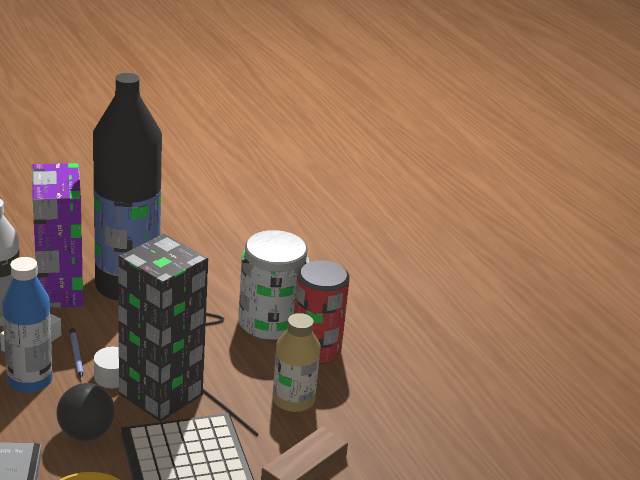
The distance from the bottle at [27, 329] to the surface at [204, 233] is 0.4 metres.
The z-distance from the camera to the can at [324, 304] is 1.6 metres.
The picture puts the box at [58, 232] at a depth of 1.6 metres.
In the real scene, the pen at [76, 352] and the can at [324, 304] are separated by 0.3 metres, point to point.
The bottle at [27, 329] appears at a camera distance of 1.5 metres.
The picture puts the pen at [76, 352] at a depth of 1.6 metres.
